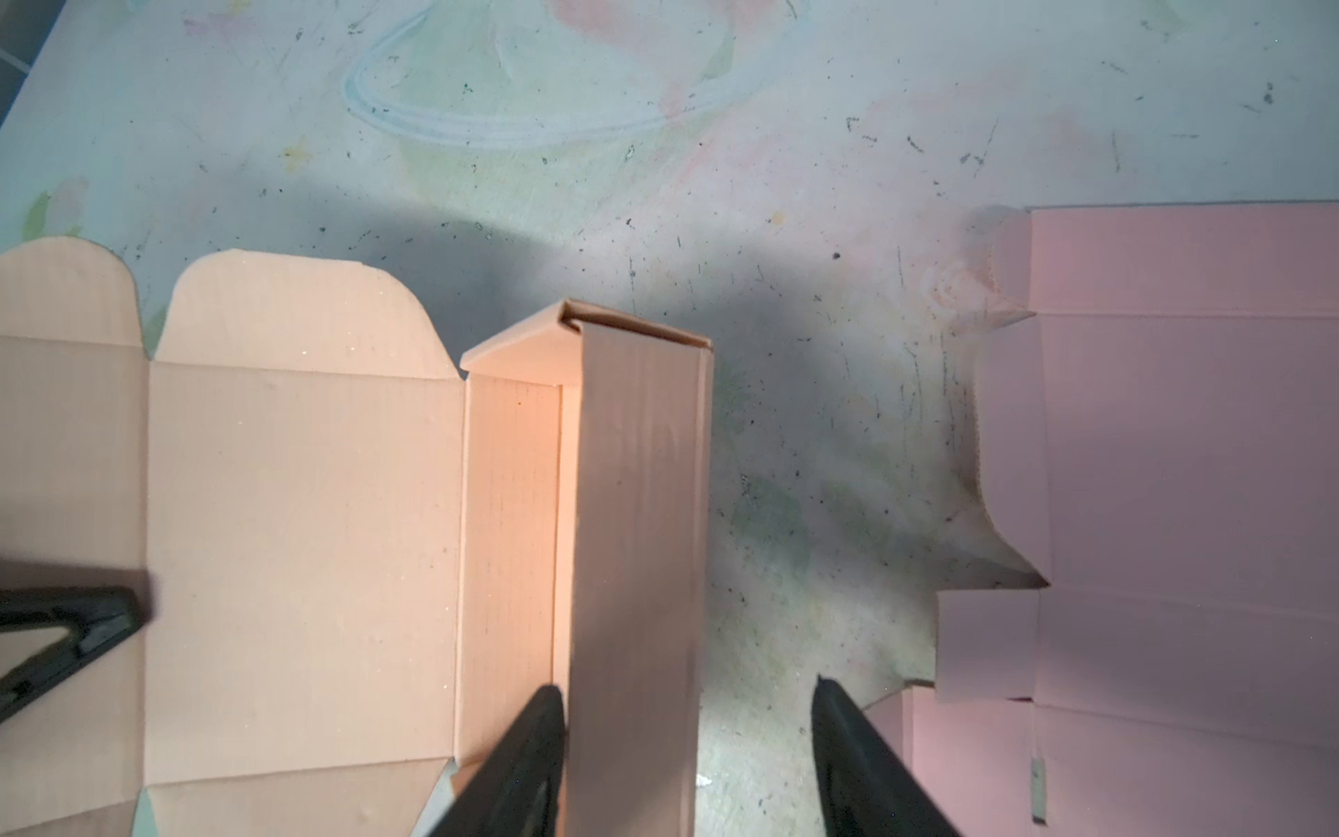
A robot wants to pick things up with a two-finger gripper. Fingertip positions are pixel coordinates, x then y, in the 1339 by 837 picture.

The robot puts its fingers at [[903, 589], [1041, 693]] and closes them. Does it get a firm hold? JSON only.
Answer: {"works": false, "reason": "slips"}

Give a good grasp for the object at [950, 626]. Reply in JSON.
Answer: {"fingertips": [[958, 721], [980, 561]]}

